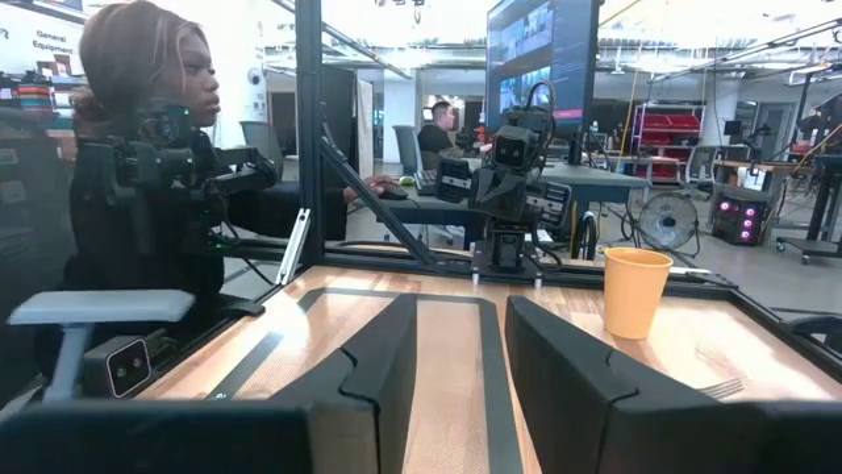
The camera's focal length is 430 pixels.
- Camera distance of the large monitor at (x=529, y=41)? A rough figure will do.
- The depth is 117 cm.
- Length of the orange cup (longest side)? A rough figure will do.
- 12 cm, roughly.
